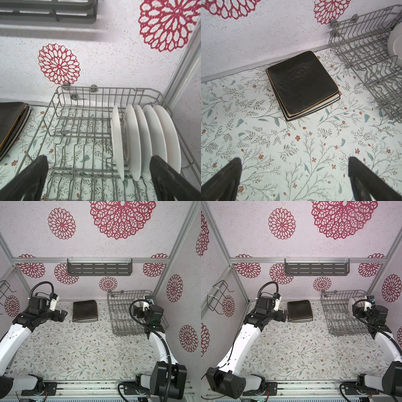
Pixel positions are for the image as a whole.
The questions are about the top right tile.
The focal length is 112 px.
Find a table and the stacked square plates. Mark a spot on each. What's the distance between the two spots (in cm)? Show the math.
Table: at (302, 139), depth ≈ 38.0 cm
Stacked square plates: at (302, 83), depth ≈ 40.8 cm
Gap across the image ≈ 18.0 cm
Depth gap = 40.8 - 38.0 = 2.8 cm
Total distance = √(gap across the image² + depth gap²) = √(18.0² + 2.8²) = 18.2 cm
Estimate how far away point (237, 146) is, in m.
0.37
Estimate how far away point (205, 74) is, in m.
0.49
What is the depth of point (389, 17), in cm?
60.9
